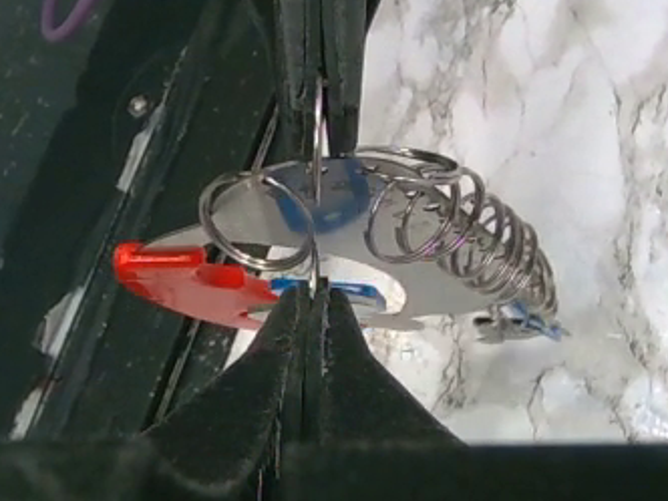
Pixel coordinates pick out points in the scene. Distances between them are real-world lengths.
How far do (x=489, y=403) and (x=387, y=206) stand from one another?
0.22m

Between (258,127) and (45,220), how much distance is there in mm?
134

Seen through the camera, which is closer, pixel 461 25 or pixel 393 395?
pixel 393 395

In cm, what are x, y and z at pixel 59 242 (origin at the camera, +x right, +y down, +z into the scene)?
(-15.3, -0.5, 44.3)

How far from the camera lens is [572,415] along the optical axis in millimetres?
351

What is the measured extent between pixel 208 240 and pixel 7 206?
303mm

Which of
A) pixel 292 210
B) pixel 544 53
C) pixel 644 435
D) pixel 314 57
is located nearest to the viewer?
pixel 314 57

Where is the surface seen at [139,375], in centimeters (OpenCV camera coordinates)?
(-10.0, 6.4, 41.3)

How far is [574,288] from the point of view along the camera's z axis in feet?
1.20

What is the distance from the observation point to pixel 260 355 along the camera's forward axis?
0.367ft

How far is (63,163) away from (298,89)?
36.0cm

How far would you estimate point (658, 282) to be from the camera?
0.35m

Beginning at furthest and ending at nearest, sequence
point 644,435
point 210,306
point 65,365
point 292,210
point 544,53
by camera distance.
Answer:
point 65,365, point 544,53, point 644,435, point 210,306, point 292,210

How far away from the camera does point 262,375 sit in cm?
10.3

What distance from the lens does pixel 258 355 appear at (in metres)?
0.11

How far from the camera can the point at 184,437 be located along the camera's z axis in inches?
3.31

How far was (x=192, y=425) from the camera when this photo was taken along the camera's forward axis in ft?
0.29

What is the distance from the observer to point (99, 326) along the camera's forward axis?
0.42m

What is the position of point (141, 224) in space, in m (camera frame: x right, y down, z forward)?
(-0.105, -0.015, 0.433)

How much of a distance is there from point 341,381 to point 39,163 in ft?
1.33

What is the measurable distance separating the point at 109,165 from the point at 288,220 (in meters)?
0.31

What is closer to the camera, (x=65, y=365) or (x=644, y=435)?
(x=644, y=435)

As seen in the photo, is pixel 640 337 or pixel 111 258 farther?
pixel 111 258
